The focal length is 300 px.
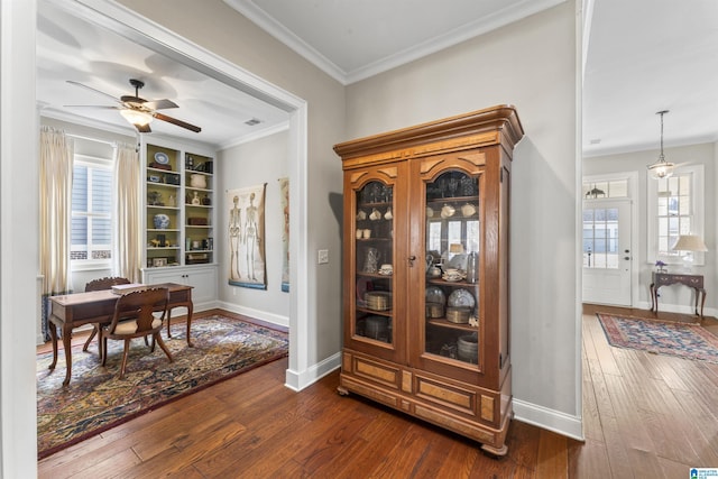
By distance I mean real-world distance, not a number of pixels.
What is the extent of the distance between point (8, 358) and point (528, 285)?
2813mm

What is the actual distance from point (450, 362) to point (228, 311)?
4.51 metres

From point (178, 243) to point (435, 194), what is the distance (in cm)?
479

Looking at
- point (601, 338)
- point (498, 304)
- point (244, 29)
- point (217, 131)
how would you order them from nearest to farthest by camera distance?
1. point (498, 304)
2. point (244, 29)
3. point (601, 338)
4. point (217, 131)

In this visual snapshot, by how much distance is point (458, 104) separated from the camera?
2.43m

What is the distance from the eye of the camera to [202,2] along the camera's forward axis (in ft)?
6.21

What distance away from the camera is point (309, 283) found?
2.67 meters

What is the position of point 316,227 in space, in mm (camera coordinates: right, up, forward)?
(-387, 114, 2750)

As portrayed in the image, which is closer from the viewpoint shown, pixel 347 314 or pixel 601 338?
pixel 347 314

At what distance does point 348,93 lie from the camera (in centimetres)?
310

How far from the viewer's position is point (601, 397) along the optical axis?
244cm

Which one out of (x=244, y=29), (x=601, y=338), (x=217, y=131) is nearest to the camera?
(x=244, y=29)

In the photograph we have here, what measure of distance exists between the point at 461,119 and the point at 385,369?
182 cm

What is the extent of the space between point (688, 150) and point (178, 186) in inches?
342

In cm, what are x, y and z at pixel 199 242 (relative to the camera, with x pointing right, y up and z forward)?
(-292, -6, 545)

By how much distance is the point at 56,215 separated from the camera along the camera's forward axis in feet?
13.0

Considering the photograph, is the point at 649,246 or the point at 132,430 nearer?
the point at 132,430

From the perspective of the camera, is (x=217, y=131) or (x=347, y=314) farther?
(x=217, y=131)

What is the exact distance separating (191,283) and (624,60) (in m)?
6.40

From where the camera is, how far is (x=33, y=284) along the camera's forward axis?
1.31 m

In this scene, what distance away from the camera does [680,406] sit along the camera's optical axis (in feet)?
7.54

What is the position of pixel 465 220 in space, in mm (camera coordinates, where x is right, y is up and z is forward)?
(714, 128, 2014)

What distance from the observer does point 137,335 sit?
2.84 metres
